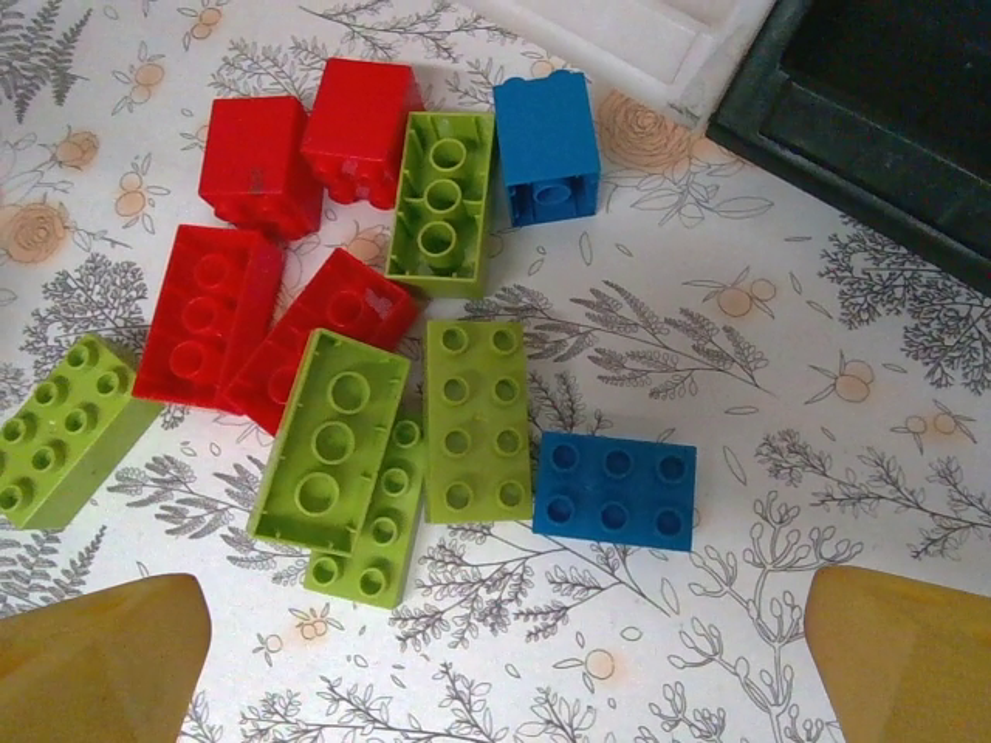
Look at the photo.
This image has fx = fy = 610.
**In a pixel editor, which arrow, left or right, would you hold to drag a marker placed on the lime green lego near (81, 421) over to the blue brick near (621, 491)?**
right

**Hauling the lime green lego near (81, 421) over to the red lego near (366, 99), which side of the lime green lego near (81, 421) is the leading side, left or right?**
right

**If the robot exchanged the positions of the red lego near (366, 99) and the blue brick near (621, 491), would the red lego near (366, 99) appear on the left or right of the blue brick near (621, 491)?**
right

**If the robot must leave behind whichever item appears nearer the bottom of the photo, which of the red lego near (366, 99) or the blue brick near (621, 491) does it take?**
the red lego

